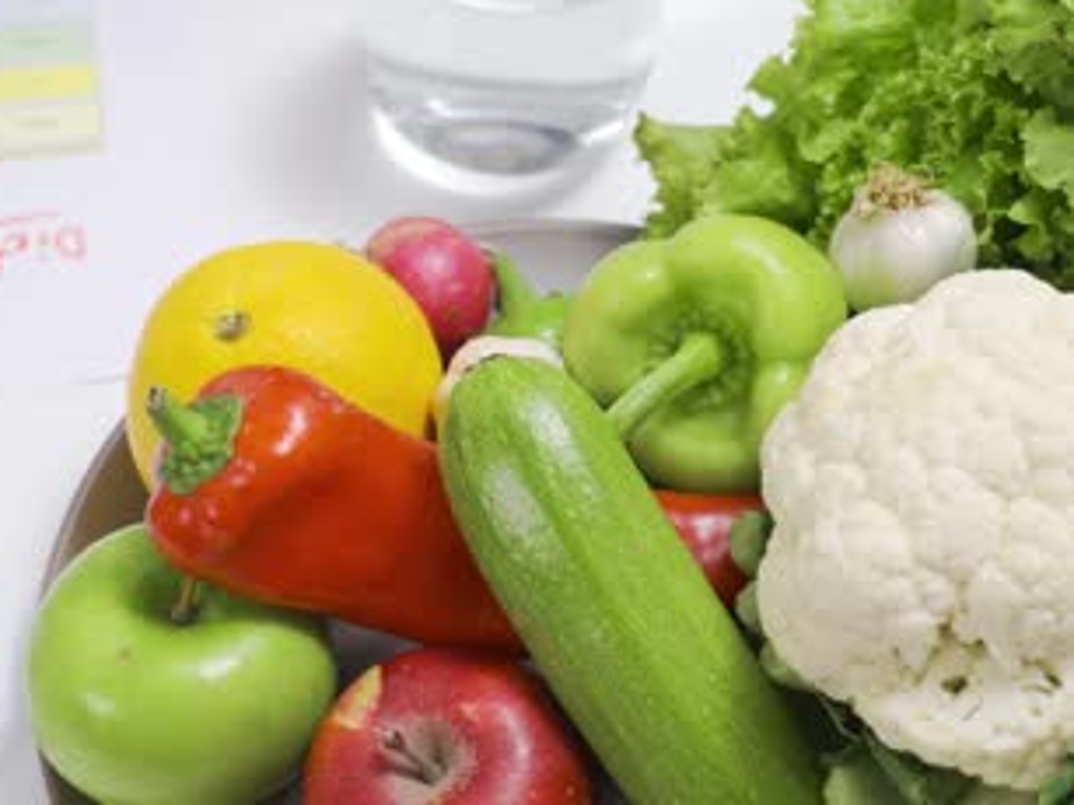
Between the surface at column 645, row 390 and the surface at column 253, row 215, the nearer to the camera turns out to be the surface at column 645, row 390.
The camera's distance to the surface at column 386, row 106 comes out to 81.7 cm.
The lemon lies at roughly 68.0 cm from the camera.
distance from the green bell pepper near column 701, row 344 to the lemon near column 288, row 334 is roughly 9.9 cm
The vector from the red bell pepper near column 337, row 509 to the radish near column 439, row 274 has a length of 9.3 cm.
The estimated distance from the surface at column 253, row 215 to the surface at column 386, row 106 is 4.9 cm.
